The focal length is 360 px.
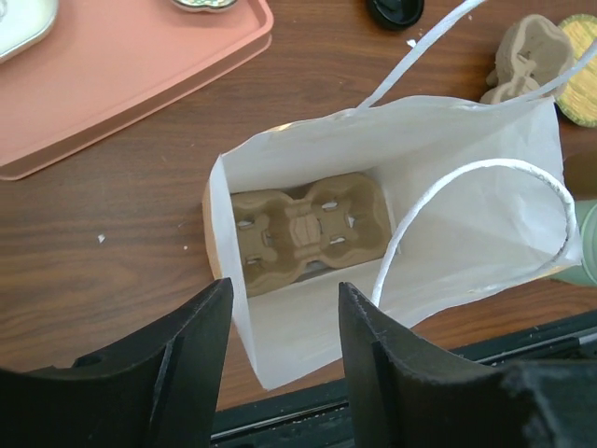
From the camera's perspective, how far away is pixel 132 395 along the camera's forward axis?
0.06m

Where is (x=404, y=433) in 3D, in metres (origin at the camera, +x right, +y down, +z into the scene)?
(0.017, 0.035, 0.061)

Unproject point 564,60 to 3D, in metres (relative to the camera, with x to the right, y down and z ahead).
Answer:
(0.369, -0.236, 0.509)

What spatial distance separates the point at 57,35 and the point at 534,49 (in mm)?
608

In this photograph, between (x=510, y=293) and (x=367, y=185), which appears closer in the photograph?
(x=367, y=185)

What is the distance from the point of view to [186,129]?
41.7 centimetres

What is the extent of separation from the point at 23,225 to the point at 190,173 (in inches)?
6.90

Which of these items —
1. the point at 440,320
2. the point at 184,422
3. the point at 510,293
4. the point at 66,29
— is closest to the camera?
the point at 184,422

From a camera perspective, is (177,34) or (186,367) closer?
(186,367)

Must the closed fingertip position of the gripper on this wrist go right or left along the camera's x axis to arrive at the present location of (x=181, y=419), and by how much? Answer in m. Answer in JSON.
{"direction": "left", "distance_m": 0.021}

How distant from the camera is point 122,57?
38.5 cm

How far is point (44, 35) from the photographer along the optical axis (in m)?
0.35

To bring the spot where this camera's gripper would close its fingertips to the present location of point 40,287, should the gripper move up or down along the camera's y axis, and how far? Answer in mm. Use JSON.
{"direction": "down", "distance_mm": 38}

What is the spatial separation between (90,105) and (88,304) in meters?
0.21

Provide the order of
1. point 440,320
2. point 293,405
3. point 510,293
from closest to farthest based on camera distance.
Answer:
point 293,405 → point 440,320 → point 510,293

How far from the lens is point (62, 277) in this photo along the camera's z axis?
37.7 centimetres

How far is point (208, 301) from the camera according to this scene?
4.46 inches

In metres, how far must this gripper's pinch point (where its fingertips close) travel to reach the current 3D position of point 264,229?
0.27

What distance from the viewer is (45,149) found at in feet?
1.14

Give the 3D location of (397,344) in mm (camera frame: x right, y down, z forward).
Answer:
(22, 27, 84)

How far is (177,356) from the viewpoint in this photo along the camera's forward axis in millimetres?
81

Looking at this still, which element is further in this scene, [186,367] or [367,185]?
[367,185]

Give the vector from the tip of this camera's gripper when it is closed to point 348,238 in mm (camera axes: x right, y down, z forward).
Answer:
(59, -11, 278)

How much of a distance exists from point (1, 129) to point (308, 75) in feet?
1.10

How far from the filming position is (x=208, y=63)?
391 millimetres

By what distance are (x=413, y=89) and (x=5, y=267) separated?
53.1cm

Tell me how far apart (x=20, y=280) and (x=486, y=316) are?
0.59 m
